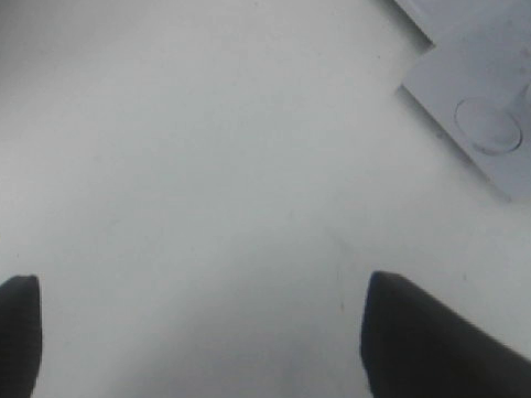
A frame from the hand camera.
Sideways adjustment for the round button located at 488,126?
150 millimeters right
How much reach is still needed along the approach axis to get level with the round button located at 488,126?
171 millimeters
